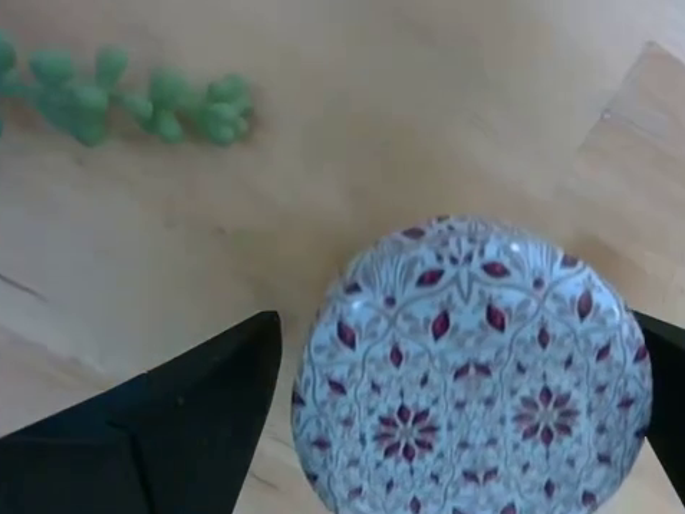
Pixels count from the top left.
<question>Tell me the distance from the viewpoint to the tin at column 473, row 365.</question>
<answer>0.072 meters.</answer>
